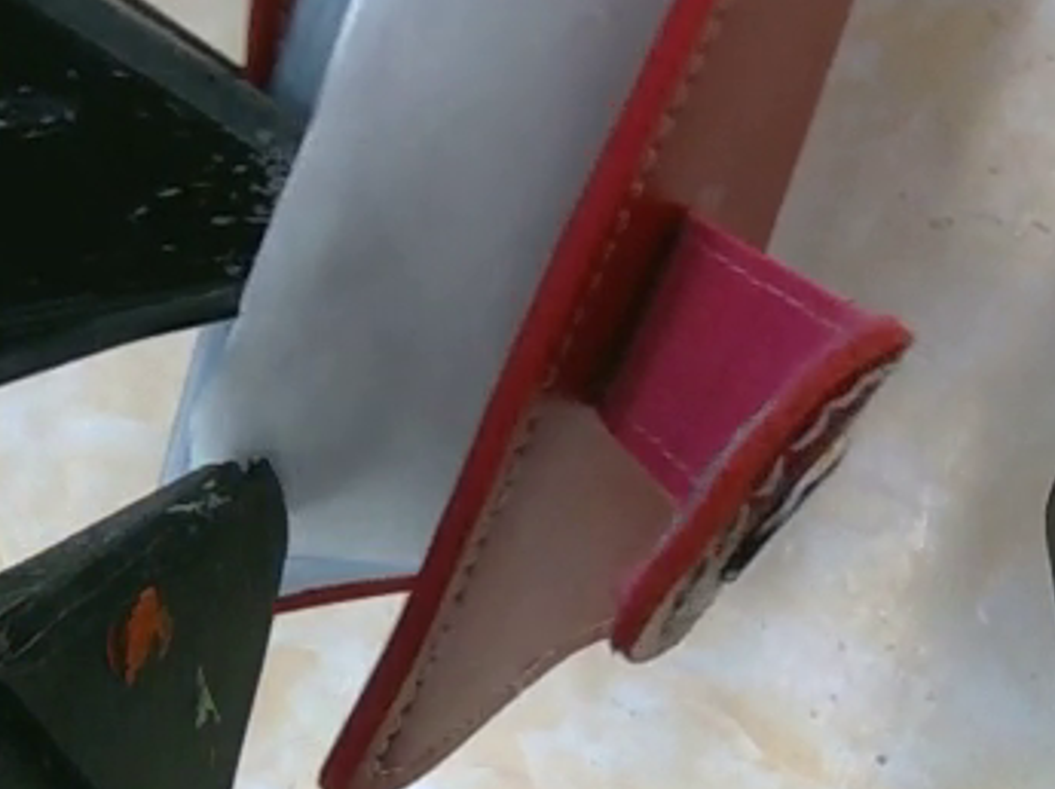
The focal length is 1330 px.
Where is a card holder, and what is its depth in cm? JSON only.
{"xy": [692, 377], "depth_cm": 12.2}
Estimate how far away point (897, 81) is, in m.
0.197
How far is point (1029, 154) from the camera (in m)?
0.191
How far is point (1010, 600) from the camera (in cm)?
19.6
